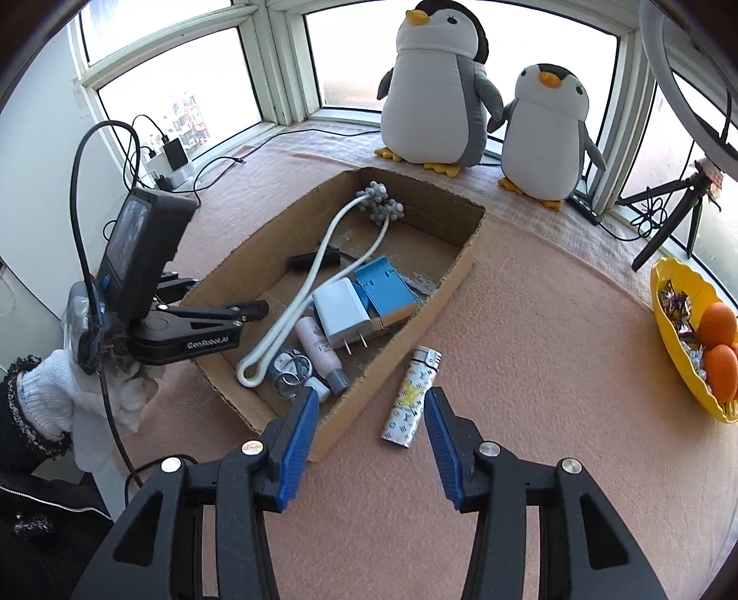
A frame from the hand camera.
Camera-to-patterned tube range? 8.1 inches.
